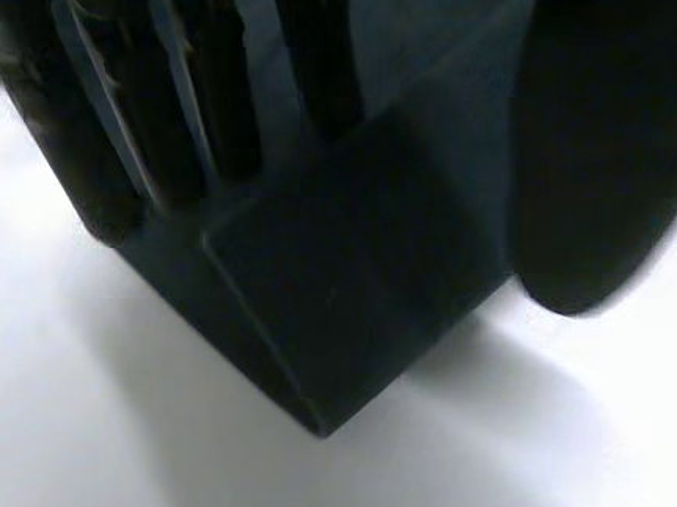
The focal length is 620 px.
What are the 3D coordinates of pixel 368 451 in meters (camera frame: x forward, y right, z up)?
(0.144, 0.007, -0.047)

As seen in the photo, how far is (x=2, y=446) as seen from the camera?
164mm

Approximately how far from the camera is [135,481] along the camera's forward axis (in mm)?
150

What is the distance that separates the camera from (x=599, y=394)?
5.71 inches

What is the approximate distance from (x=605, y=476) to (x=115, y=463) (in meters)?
0.117

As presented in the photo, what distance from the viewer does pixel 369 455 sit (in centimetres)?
14.3

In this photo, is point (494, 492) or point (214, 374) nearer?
point (494, 492)

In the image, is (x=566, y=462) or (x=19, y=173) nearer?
(x=566, y=462)

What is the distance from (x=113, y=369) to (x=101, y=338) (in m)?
0.013

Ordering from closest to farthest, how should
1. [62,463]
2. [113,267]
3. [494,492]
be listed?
[494,492]
[62,463]
[113,267]

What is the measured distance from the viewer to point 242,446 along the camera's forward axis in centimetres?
15.0

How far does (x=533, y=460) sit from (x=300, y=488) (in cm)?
5.3

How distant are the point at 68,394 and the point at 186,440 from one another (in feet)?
0.139

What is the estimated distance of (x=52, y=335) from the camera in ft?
0.609

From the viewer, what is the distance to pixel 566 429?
0.141 metres

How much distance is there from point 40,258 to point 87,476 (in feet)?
0.292

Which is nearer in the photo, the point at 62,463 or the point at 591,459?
the point at 591,459

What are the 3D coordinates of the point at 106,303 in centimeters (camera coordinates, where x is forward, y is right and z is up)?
(18.9, -7.3, -1.6)

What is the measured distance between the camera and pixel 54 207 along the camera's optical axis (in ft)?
0.738

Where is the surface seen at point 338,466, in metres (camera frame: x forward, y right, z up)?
(0.142, 0.000, -0.050)

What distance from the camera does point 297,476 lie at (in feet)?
0.468

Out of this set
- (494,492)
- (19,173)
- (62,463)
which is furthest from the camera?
(19,173)

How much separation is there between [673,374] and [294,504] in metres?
0.093
